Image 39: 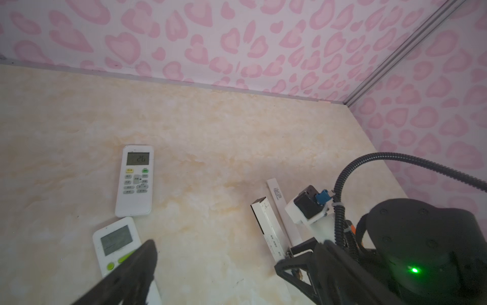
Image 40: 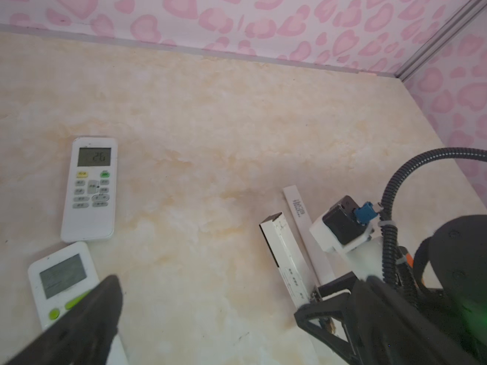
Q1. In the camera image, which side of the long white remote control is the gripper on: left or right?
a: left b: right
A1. b

